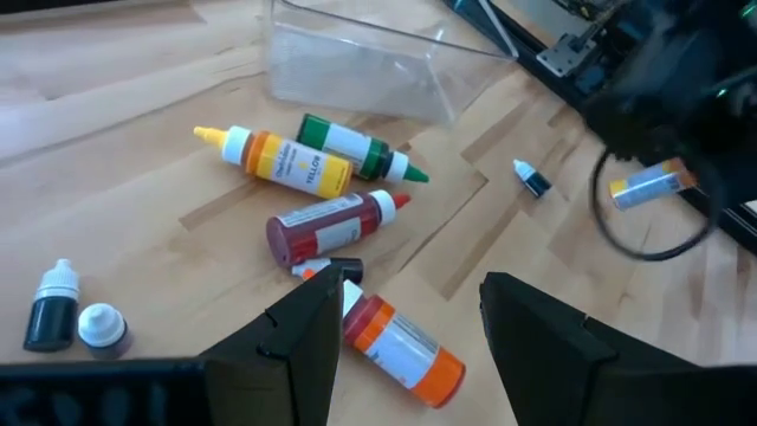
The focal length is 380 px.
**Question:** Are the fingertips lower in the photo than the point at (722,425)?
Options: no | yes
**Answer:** no

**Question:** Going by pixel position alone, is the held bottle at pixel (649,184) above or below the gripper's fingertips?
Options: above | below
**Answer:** above

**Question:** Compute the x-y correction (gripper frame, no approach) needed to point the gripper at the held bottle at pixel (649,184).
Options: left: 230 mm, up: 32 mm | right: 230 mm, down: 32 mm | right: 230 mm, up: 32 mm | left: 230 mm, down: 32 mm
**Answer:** right: 230 mm, down: 32 mm

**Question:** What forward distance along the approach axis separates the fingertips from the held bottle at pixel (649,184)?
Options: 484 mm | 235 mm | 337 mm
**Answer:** 235 mm

